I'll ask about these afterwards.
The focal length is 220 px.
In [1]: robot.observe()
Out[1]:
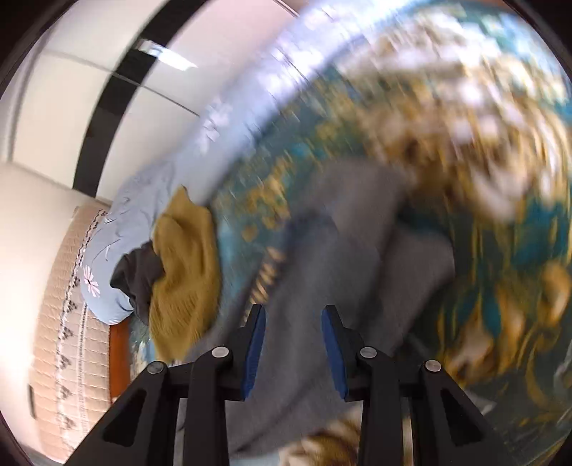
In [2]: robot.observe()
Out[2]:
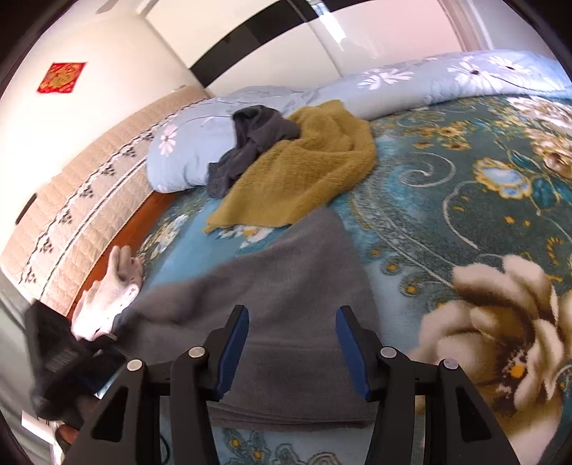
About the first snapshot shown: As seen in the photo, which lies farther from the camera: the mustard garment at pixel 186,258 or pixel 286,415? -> The mustard garment at pixel 186,258 is more distant.
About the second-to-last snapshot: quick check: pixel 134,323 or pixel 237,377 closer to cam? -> pixel 237,377
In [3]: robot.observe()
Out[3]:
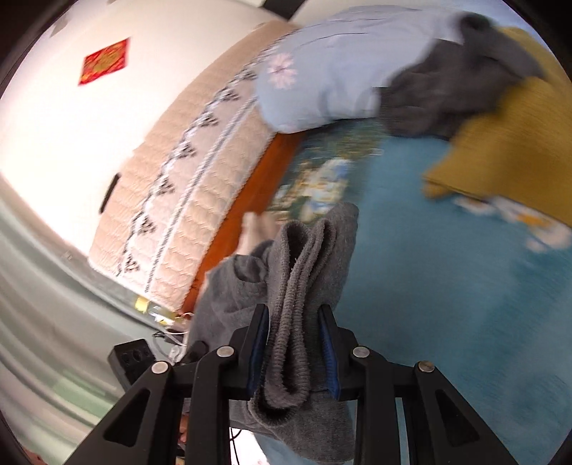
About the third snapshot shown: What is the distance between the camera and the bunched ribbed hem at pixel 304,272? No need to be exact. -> It's roughly 12 centimeters from the lens.
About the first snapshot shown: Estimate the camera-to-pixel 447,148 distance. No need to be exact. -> It's about 14 centimeters away.
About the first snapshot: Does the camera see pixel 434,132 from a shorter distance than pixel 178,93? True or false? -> true
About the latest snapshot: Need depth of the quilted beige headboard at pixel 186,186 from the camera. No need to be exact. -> 75 centimeters.
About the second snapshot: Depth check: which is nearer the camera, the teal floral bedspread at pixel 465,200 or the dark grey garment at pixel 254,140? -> It's the teal floral bedspread.
